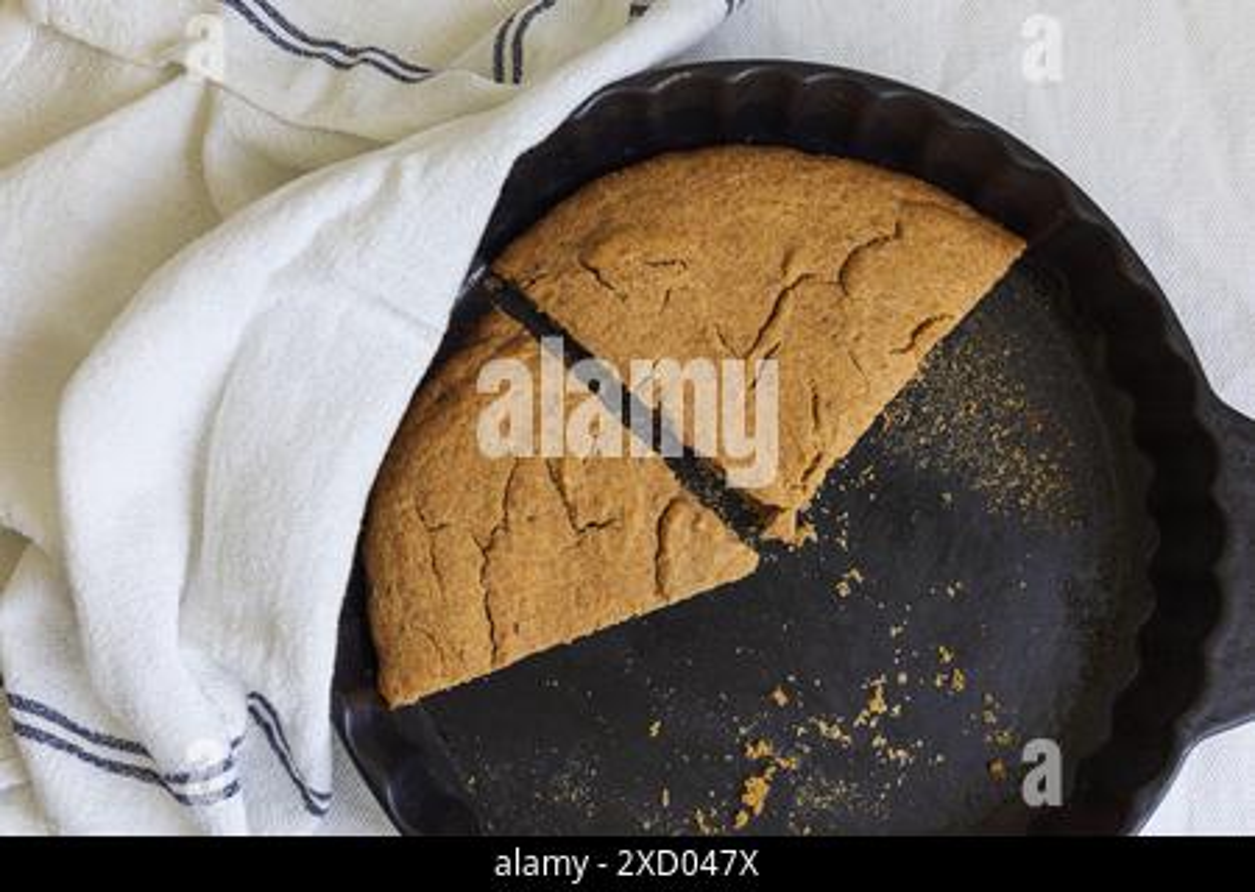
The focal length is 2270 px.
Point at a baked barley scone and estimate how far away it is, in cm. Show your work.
Location: (628, 305)
Edge pixels: (377, 634), (918, 182)
Size in pixels = sqrt((918 - 377)**2 + (634 - 182)**2) = 705 px
Physical size ~ 20.5 cm
Depth = focal length * physical size / size in pixels = 2270 * 20.5 / 705 = 66.0 cm
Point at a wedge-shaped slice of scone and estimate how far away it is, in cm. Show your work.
Location: (765, 288)
Edge pixels: (503, 255), (971, 305)
Size in pixels = sqrt((971 - 503)**2 + (305 - 255)**2) = 471 px
Physical size ~ 13.7 cm
Depth = focal length * physical size / size in pixels = 2270 * 13.7 / 471 = 66.0 cm
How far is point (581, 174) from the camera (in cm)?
68.3
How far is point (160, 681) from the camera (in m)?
0.650
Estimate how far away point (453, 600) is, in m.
0.658
